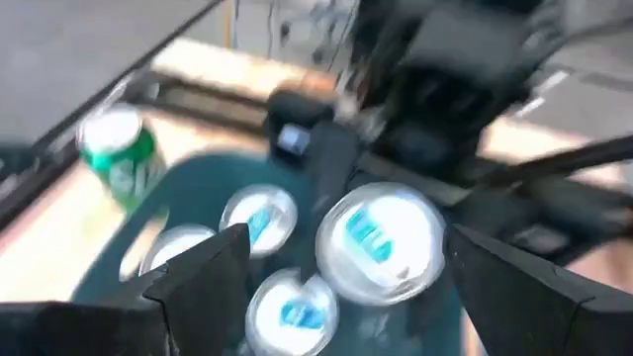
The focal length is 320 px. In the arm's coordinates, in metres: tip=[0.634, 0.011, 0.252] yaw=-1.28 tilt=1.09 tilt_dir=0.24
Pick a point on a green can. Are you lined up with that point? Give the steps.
Green can: at (117, 146)
Where the gripper would land, going straight down: (319, 334)
Error right in the picture: about -0.177 m
Error up in the picture: about 0.148 m
Picture right, in the arm's axes = (cos(yaw), sin(yaw)) = (cos(-1.28), sin(-1.28)) = (0.287, -0.958)
Picture up, in the arm's axes = (-sin(yaw), cos(yaw)) = (0.958, 0.287)
Move = error right * picture right + error up * picture up = -0.177 * (0.287, -0.958) + 0.148 * (0.958, 0.287) = (0.091, 0.212) m
New position = tip + move = (0.634, 0.011) + (0.091, 0.212) = (0.725, 0.223) m
Length of the move = sqrt(0.091^2 + 0.212^2) = 0.231 m
Lined up (within 0.02 m)? 0.231 >= 0.02, so no
